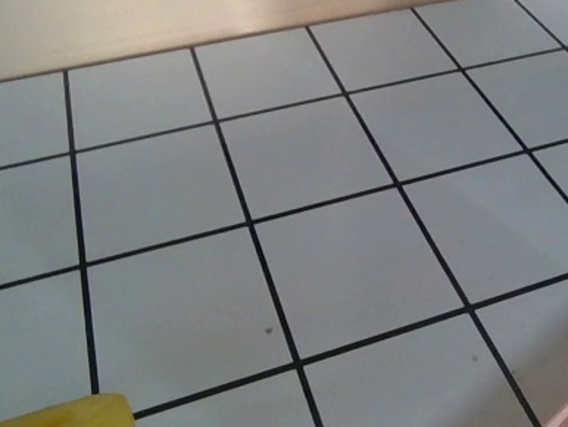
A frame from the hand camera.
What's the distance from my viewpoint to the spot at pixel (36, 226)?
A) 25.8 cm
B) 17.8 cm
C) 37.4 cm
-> C
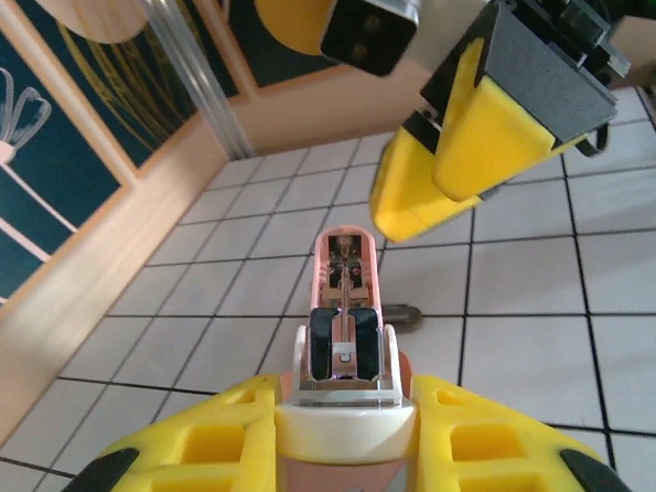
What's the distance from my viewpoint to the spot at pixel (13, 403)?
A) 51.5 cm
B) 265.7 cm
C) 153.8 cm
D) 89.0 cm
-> A
